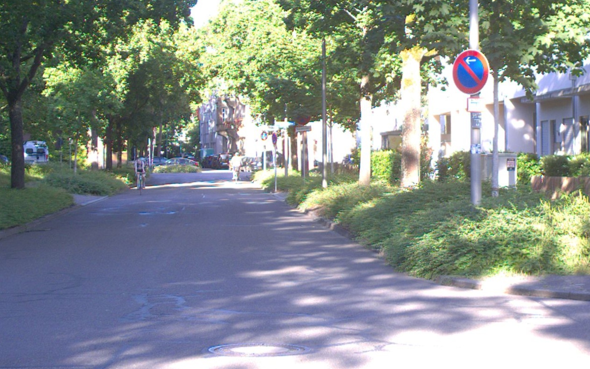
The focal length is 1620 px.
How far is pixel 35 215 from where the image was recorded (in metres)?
37.0

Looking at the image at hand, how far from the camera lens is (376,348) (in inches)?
481

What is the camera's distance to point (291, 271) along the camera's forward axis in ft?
65.9

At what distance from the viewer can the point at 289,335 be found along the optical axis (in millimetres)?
12885

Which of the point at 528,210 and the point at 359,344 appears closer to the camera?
the point at 359,344

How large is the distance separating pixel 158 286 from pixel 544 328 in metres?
5.87

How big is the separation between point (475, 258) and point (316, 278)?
7.04 feet

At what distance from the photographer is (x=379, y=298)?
52.5 ft

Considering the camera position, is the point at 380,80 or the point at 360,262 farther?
the point at 380,80

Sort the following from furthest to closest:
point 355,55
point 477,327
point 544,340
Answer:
point 355,55 > point 477,327 > point 544,340

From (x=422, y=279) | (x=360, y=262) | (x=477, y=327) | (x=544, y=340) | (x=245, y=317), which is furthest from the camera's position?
(x=360, y=262)

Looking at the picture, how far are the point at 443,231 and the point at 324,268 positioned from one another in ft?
5.51

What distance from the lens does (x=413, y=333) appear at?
12925 millimetres

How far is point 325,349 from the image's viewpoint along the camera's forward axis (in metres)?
12.0

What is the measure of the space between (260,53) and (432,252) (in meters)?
50.3

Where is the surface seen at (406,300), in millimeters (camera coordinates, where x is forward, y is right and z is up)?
(15751, 1088, -1124)

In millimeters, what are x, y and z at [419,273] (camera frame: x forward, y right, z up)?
(20010, 1546, -1090)

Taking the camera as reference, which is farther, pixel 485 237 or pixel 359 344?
pixel 485 237

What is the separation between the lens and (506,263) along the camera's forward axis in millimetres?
19503

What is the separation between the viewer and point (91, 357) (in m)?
11.6

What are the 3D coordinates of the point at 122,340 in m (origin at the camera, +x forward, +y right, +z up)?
(12.66, -1.35, -1.21)

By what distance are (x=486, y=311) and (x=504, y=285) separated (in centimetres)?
370

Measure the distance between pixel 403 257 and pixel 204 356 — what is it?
11225mm
